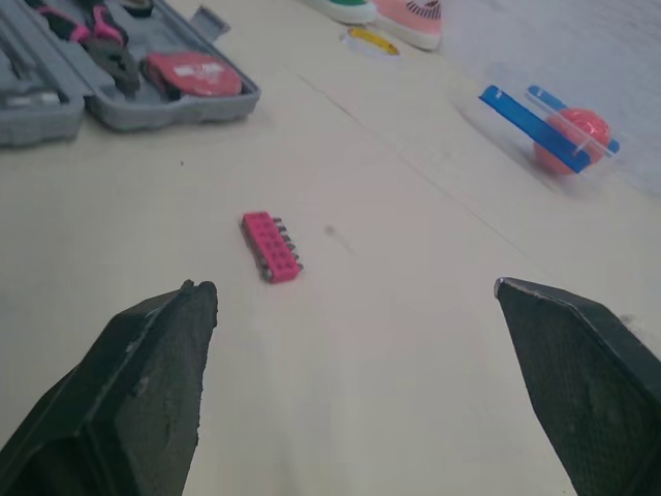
Q1. Looking at this photo, what's the depth of the spot at pixel <228, 69>? Give it in millimetres. No need to be exact.
A1. 309 millimeters

Q2. Compute the depth of the spot at pixel <280, 396> in camera coordinates. Give it in millimetres. No need to be exact.
A2. 172 millimeters

Q3. Is the spot at pixel <546, 334> further away from the camera than the spot at pixel <476, 137>?
A3. no

Q4. Distance from the spot at pixel <310, 479> to the spot at pixel <280, 396>? Give it in millimetres. No need to be exact.
A4. 34 millimeters

Q5. Give me the depth of the spot at pixel <310, 479>. Give it in millimetres. No need to be exact.
A5. 154 millimeters

